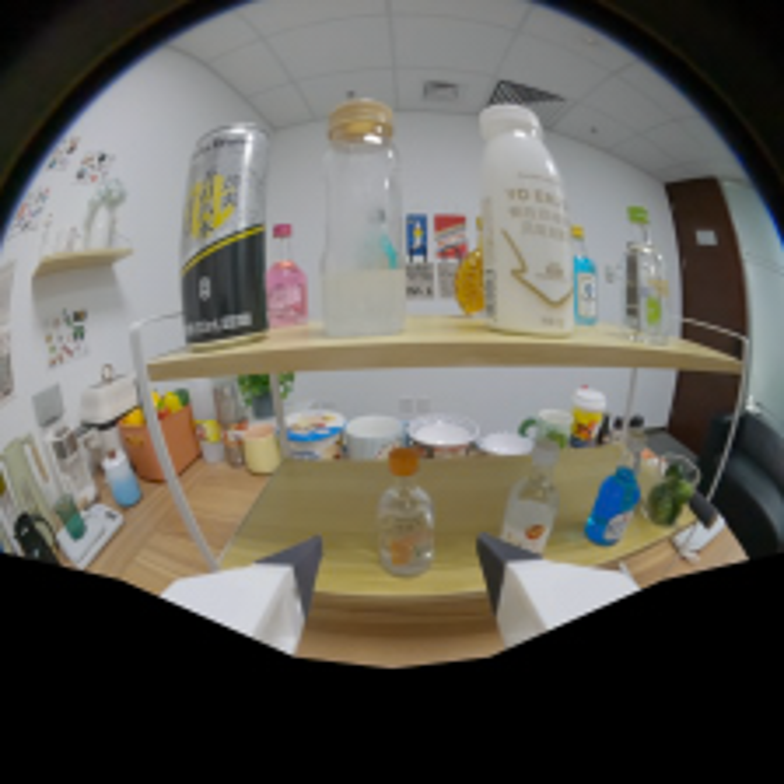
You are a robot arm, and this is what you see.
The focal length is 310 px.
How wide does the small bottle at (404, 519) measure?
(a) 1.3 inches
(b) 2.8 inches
a
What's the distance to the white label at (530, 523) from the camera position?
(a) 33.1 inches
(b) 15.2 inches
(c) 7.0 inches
c
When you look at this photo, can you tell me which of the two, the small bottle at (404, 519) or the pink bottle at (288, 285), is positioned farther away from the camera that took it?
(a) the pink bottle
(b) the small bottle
a
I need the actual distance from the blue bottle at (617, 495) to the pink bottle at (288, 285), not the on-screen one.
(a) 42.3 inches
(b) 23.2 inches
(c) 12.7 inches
c
